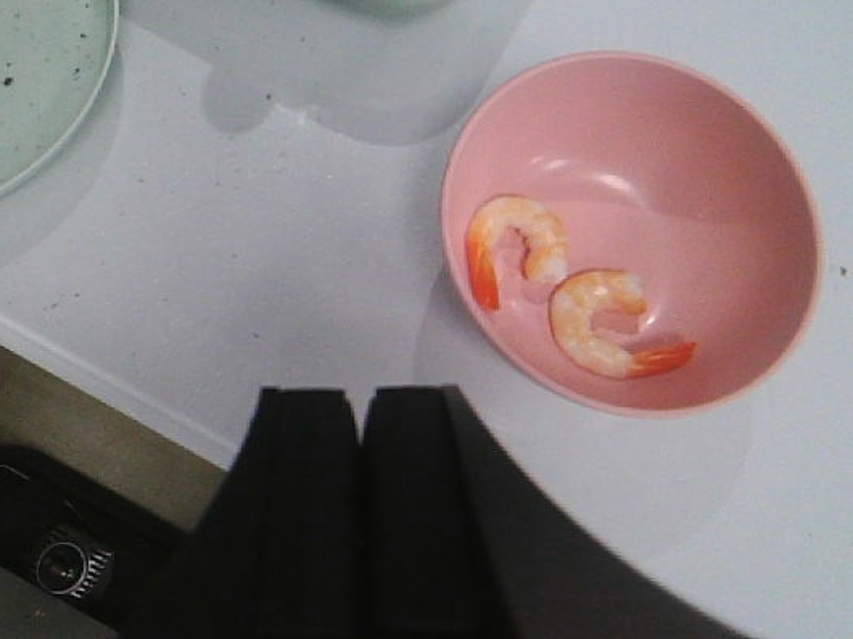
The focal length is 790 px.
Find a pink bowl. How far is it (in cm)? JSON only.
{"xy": [670, 184], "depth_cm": 32.2}
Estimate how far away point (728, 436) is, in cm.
31.0
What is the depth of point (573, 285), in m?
0.311
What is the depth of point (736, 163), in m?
0.299
